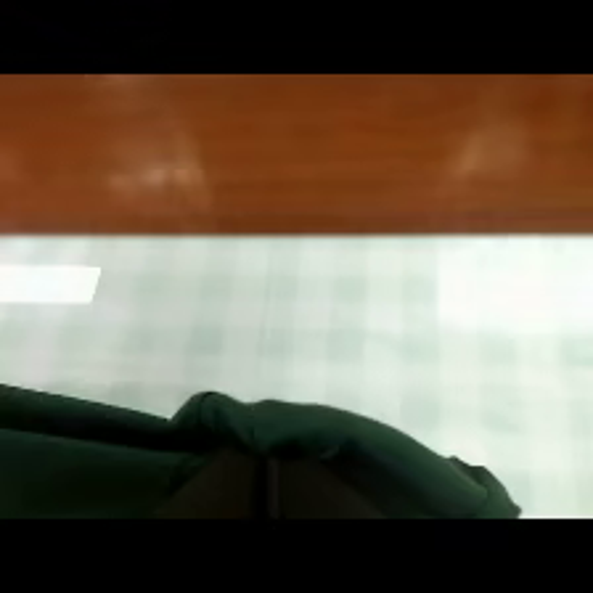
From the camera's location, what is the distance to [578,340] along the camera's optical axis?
631mm

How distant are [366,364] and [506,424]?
14.8cm

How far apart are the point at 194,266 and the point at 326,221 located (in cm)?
17.5

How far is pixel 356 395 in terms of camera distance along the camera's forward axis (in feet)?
2.04

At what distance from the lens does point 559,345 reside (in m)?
0.63

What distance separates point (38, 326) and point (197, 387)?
8.74 inches

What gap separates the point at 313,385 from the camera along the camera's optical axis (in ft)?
2.09

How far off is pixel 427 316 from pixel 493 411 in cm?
12.8

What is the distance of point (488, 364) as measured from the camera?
62.7 centimetres

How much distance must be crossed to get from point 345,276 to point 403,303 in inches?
2.99

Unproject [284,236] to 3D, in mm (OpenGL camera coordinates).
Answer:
(34, 117, -763)

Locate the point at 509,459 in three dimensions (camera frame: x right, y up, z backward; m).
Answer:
(0.236, -0.121, -0.569)

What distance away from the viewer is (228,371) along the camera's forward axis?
0.66 m

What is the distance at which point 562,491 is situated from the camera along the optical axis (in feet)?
1.80

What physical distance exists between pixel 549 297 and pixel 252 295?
0.33m

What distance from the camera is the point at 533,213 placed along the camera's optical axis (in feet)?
2.35

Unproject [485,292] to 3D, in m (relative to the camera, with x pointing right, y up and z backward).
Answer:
(0.255, 0.042, -0.679)

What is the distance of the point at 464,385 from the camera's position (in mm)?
616
